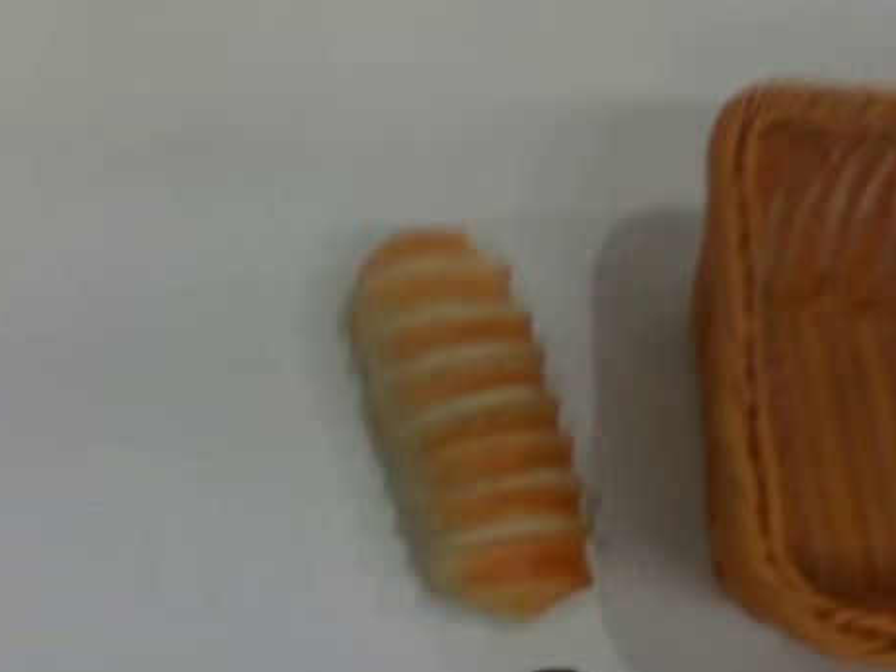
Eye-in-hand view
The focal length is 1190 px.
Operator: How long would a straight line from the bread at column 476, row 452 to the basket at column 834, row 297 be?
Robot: 171 millimeters
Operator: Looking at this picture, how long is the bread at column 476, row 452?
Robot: 127 millimeters
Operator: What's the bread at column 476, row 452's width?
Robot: 56 millimeters
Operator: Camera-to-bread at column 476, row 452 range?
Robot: 353 millimeters
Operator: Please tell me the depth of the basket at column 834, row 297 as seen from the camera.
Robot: 437 millimeters
